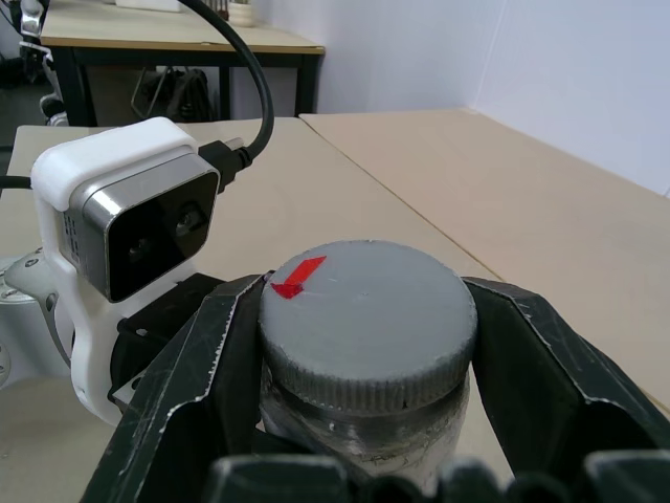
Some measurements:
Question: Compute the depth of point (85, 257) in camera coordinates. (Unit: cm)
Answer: The depth is 11.4 cm.

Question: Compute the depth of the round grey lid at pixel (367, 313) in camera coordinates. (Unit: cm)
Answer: The depth is 8.3 cm.

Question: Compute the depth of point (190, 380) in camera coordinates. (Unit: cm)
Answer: The depth is 6.1 cm.

